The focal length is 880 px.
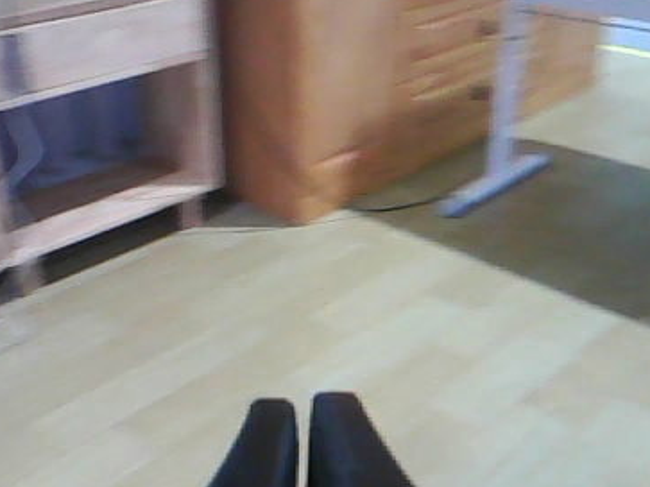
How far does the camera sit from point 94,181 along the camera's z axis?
225.4cm

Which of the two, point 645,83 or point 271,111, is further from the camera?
point 645,83

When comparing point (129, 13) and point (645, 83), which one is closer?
point (129, 13)

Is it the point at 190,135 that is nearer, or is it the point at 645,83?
the point at 190,135

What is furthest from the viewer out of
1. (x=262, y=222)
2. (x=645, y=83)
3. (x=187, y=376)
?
(x=645, y=83)

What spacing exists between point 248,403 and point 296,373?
12.4 centimetres

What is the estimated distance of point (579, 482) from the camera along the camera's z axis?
1.445 metres

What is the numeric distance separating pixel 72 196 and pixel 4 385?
61.9cm

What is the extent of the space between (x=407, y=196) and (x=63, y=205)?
2.947ft

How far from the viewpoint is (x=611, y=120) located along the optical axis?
286.8 cm

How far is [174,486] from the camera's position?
1.455m

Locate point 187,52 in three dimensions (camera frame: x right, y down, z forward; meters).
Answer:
(-0.318, -0.440, 2.032)

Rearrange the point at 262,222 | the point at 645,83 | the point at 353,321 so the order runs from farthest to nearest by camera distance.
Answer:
the point at 645,83 → the point at 262,222 → the point at 353,321

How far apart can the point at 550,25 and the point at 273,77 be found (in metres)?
1.117

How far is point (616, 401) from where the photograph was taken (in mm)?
1617

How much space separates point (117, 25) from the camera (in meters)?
1.877

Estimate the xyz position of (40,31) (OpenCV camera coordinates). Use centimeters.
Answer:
(-56.7, -42.3, 175.4)

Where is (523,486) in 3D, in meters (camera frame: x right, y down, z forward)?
(0.319, 0.391, 1.441)

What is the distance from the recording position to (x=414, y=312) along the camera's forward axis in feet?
6.208

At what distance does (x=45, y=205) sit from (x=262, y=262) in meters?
0.553

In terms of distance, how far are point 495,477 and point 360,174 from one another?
1.070 m

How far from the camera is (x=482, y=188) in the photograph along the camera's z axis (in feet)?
7.695

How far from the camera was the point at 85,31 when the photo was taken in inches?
71.85
